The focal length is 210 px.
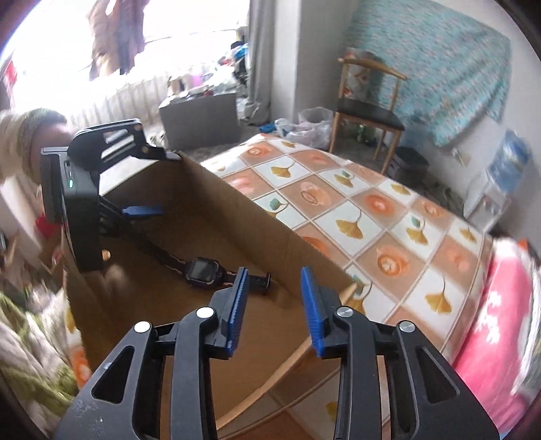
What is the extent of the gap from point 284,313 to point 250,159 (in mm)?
356

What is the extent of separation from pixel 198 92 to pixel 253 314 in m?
1.472

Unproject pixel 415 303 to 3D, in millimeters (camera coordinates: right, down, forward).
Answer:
(202, 117, 234)

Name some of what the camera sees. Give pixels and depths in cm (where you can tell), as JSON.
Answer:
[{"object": "tiled cloth", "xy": [372, 216], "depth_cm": 36.5}, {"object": "wooden chair", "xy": [368, 108], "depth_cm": 104.8}, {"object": "watch", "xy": [204, 271], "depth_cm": 26.5}, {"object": "teal patterned hanging", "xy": [433, 61]}, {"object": "cardboard box", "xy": [237, 216], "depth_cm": 25.7}]

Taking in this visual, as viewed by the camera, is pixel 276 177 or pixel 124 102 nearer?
pixel 276 177

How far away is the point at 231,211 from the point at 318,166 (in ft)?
0.942

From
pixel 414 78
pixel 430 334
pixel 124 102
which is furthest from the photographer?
pixel 124 102

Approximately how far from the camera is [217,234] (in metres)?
0.326

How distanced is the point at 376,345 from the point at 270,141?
551 mm

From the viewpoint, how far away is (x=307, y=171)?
0.452m

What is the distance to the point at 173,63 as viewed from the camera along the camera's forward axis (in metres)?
1.593

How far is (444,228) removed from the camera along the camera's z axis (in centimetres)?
32.2

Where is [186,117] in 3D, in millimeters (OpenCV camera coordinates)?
(-629, -727, 1213)

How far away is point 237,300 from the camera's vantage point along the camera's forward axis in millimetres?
86

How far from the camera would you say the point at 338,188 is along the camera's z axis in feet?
1.372

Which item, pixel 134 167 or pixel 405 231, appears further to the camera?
pixel 134 167

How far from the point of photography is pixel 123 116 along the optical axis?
1615mm

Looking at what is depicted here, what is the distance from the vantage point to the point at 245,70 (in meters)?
1.390
